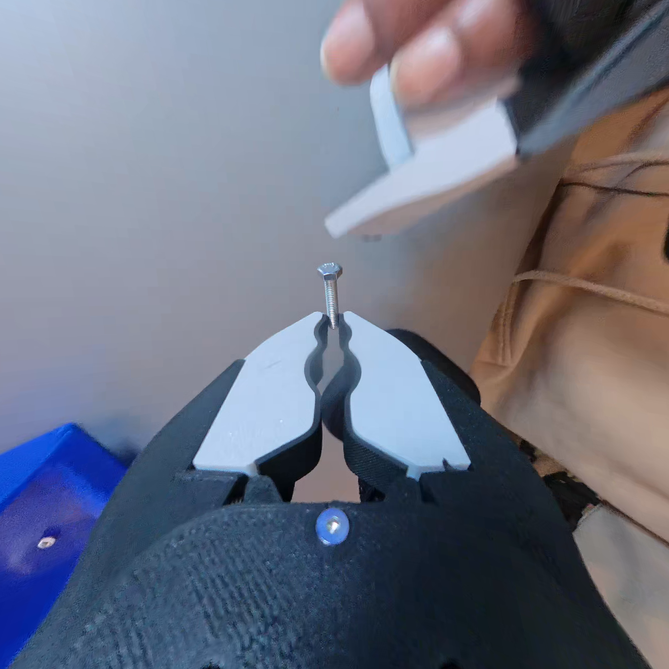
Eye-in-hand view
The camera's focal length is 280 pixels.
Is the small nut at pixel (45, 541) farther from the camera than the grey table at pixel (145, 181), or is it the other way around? small nut
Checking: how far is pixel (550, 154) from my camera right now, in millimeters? 227
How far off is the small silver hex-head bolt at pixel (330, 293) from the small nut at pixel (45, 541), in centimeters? 31.2
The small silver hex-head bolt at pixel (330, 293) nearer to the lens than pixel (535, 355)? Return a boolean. True
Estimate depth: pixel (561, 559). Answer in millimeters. 49
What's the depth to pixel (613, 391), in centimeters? 20.8
